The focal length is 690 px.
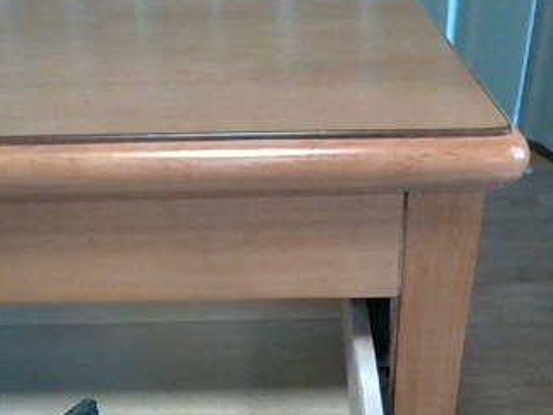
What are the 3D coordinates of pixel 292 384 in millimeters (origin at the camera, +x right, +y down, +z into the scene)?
(10, 119, 452)

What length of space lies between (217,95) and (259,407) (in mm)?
201

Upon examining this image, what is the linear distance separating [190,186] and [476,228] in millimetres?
138

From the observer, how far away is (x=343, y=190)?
1.039ft

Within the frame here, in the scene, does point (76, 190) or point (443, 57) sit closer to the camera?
point (76, 190)

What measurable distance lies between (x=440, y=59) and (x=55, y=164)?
0.24 metres

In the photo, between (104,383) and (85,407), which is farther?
(104,383)

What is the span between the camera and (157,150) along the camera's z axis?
1.018ft

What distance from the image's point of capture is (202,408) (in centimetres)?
43.7

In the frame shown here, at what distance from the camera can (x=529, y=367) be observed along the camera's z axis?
917 millimetres

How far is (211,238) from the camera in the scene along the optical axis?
0.34 metres

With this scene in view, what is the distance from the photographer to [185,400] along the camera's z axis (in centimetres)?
44.5

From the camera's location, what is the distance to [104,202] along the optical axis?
0.33 meters

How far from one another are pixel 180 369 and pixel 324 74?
0.22 m

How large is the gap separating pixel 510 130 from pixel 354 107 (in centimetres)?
7.6

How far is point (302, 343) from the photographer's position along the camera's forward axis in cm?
49.0

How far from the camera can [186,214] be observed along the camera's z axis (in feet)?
1.08

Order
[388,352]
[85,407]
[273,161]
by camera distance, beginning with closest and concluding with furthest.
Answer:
[85,407]
[273,161]
[388,352]

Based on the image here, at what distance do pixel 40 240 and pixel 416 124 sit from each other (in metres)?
0.19

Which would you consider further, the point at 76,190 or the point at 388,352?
the point at 388,352

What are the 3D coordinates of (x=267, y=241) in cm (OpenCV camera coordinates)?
(-0.4, 1.7, 33.7)

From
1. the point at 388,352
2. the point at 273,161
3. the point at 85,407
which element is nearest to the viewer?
the point at 85,407

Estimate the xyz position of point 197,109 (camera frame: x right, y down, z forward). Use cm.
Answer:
(-3.9, -4.8, 34.5)
